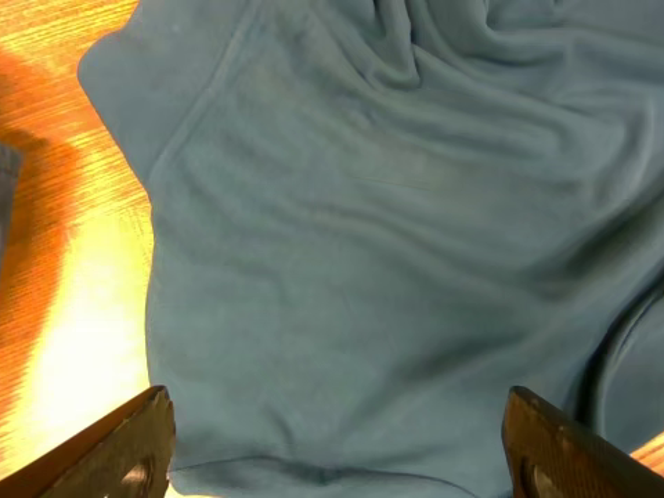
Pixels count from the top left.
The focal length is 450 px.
Along the tool's pointing axis, how far past the tip is the garment @ (462, 181)?
The along-axis distance from the fingertips to the garment @ (462, 181) works out to 21.2cm.
Is the gripper's aim off the garment @ (462, 181) by no more than 5cm?
no
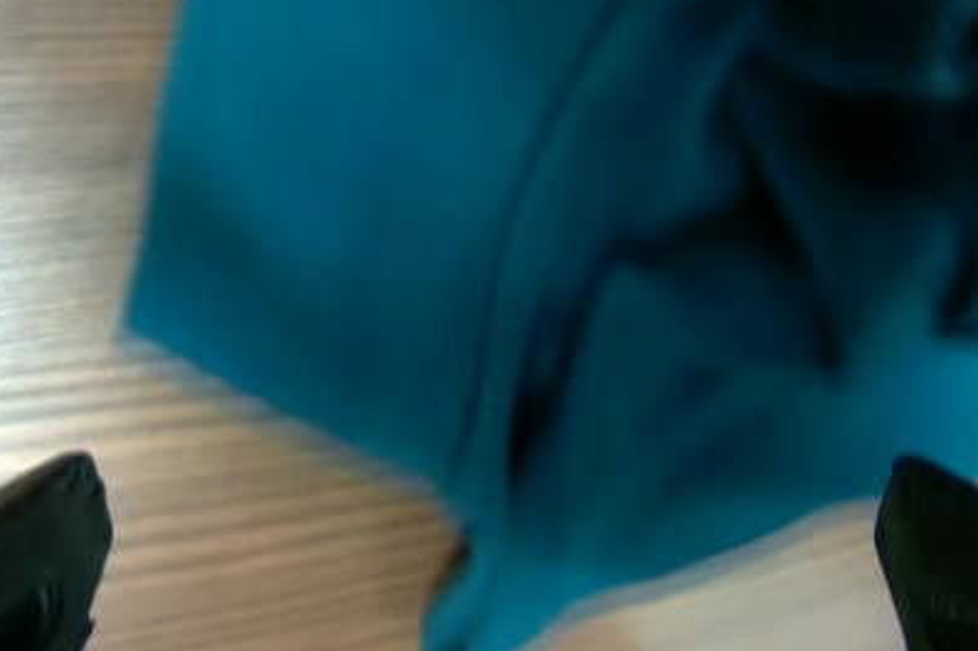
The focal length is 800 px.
Along the tool's pointing axis, how far past the tip is the garment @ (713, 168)?
The along-axis distance from the fingertips to the garment works out to 8.7cm.
Is the gripper's aim off the garment by no more than 2cm?
no
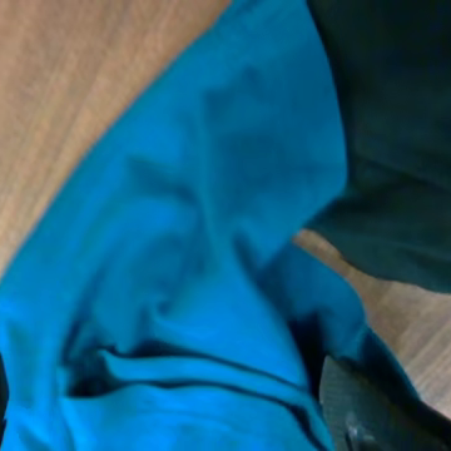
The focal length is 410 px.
Along the tool's pointing axis, how far past the tip is the cloth @ (164, 320)?
The along-axis distance from the fingertips to the cloth @ (164, 320) works out to 10.5cm.
